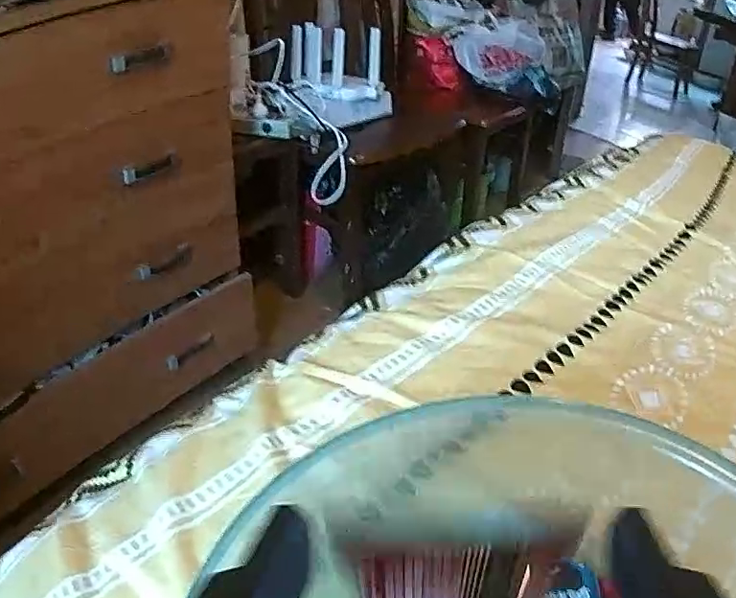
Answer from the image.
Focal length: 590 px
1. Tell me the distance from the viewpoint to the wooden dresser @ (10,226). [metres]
Around 0.760 m.
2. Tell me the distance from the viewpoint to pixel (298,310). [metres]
Around 1.468 m.
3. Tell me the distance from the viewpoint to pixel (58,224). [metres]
Around 0.826 m.
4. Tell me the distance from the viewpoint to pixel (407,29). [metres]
Around 1.639 m.
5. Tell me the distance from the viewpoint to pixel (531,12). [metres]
Around 1.672 m.
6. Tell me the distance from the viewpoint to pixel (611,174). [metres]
Around 0.872 m.
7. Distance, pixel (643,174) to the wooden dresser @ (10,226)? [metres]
Around 0.998 m.
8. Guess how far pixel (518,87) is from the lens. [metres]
Around 1.609 m.
